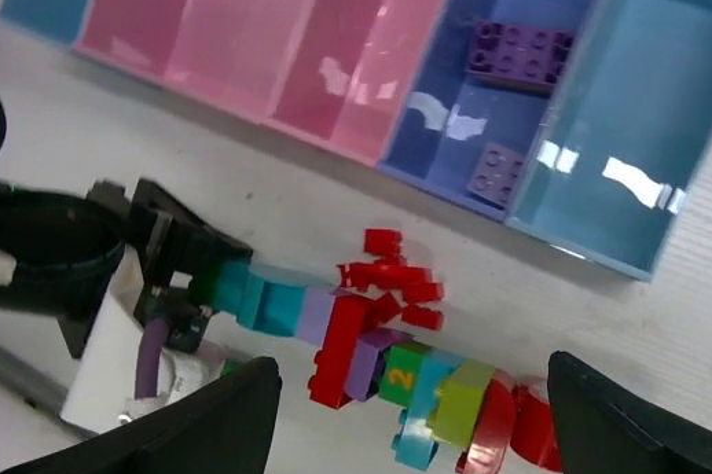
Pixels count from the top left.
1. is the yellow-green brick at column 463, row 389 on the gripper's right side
yes
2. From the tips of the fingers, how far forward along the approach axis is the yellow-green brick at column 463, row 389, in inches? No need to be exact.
2 inches
